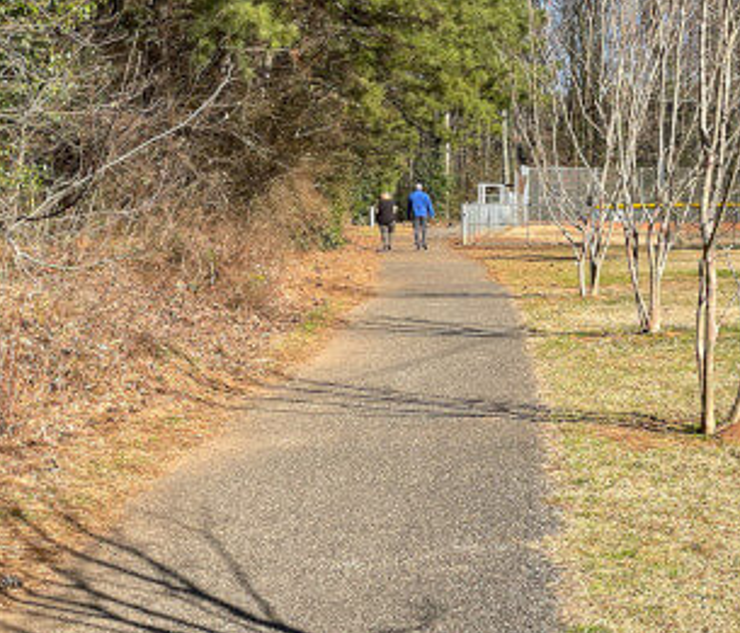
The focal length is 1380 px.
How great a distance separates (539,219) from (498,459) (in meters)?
40.9

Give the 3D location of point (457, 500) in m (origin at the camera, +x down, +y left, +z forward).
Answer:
(1.05, -0.50, 7.93)

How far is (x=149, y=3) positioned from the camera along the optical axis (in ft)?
52.3

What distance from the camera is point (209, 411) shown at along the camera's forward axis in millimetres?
11379

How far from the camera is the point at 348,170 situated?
92.7 feet

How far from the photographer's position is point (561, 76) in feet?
76.6

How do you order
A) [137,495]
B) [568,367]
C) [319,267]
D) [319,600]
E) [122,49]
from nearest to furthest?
[319,600]
[137,495]
[568,367]
[122,49]
[319,267]

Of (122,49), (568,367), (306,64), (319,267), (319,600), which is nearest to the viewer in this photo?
(319,600)

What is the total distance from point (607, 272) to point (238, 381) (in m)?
16.8

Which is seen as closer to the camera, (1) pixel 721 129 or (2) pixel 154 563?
(2) pixel 154 563

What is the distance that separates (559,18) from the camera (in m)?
24.2

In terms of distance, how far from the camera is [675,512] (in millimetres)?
7471

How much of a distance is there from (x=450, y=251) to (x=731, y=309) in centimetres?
2010

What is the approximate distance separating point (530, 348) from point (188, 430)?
583 centimetres

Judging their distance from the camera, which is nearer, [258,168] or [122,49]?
[122,49]

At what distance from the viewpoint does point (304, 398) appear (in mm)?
12065

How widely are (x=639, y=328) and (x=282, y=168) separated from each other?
21.9 feet

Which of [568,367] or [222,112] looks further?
[222,112]

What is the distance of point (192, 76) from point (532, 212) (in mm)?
34010

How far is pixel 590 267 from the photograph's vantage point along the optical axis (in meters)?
24.3

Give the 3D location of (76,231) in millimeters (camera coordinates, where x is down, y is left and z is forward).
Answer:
(-845, 2886, 13867)

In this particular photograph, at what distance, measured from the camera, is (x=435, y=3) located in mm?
17462

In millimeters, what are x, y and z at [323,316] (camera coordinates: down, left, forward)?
(-5, 622, 19012)
